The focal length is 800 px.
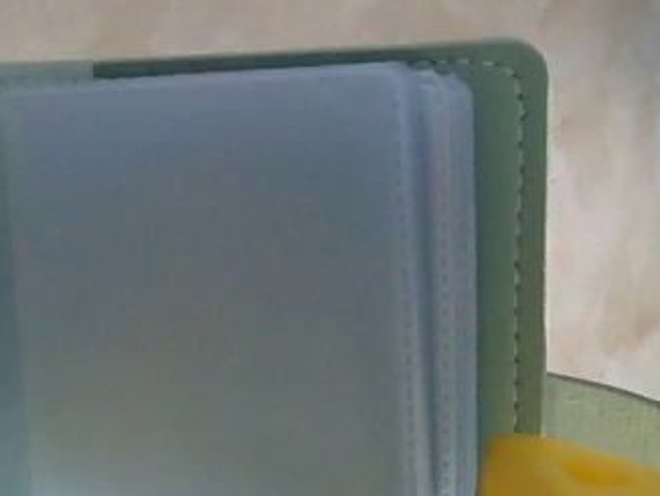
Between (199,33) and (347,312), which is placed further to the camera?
(199,33)

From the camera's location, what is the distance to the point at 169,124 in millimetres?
98

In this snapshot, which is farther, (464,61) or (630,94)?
(630,94)

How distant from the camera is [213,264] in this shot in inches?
3.96

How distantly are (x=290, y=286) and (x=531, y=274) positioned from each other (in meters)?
0.03

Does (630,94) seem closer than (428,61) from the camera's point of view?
No

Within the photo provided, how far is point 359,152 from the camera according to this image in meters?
0.10

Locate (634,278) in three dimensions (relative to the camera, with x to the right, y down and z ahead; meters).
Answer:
(0.077, 0.007, 0.218)

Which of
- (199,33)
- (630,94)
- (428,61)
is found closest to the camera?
(428,61)

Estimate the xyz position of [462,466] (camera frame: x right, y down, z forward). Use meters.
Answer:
(0.016, 0.026, 0.102)

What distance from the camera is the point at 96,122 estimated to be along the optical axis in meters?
0.10

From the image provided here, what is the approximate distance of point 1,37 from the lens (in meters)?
0.11

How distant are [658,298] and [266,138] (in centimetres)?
16.1

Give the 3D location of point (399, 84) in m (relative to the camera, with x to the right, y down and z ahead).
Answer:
(0.008, -0.019, 0.094)

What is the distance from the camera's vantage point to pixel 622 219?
0.21m

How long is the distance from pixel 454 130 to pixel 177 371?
0.05 metres

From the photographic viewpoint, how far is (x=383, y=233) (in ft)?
0.32

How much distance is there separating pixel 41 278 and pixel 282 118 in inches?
1.49

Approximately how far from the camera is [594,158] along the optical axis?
0.659ft

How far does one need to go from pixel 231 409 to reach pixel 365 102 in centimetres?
4.3

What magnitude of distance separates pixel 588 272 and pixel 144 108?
0.14 m

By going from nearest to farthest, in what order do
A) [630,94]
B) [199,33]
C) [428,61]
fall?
[428,61], [199,33], [630,94]

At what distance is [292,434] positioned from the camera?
0.342 feet
